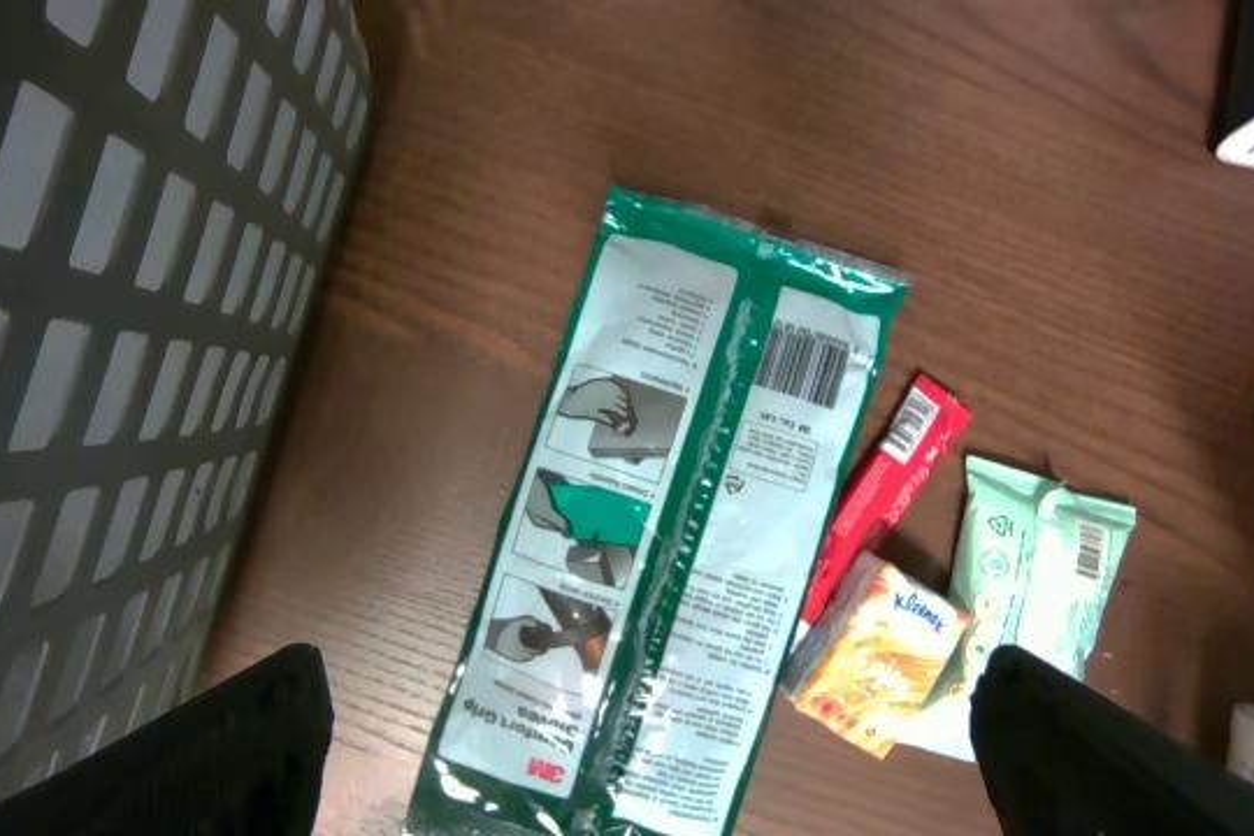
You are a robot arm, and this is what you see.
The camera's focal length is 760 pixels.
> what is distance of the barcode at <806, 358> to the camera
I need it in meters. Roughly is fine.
0.33 meters
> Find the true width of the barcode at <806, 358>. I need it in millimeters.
35 millimeters
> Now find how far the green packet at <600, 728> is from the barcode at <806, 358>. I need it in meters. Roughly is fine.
0.18 meters
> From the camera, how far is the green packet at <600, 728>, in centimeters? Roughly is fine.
32 centimeters
